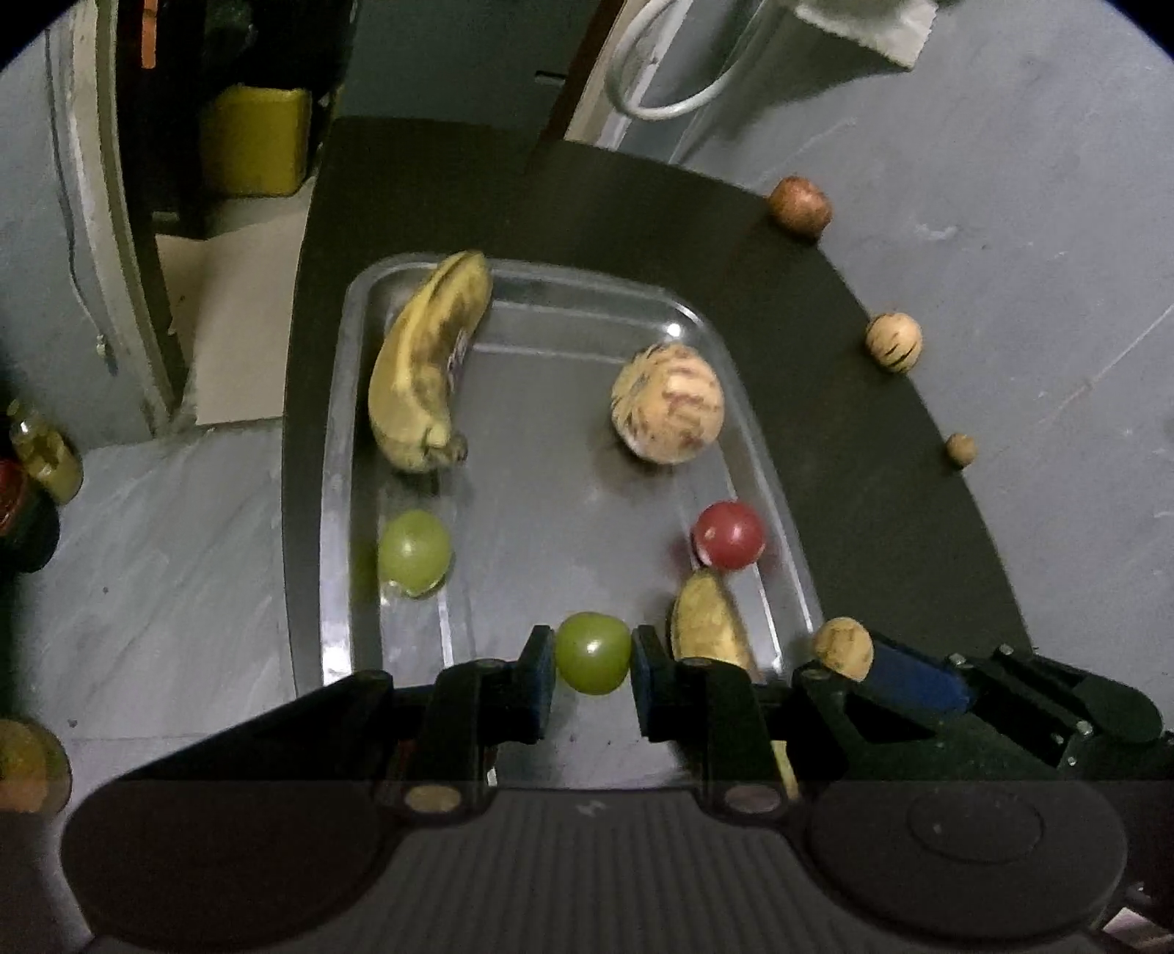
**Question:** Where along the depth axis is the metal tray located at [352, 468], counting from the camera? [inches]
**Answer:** 7.3

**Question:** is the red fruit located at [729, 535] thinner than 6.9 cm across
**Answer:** Yes.

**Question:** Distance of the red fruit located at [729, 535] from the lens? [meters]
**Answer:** 0.221

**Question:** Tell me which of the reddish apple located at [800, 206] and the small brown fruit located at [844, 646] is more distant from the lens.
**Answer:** reddish apple

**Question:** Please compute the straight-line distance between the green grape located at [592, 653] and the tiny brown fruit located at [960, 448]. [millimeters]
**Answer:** 390

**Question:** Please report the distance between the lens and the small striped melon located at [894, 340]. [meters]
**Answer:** 0.381

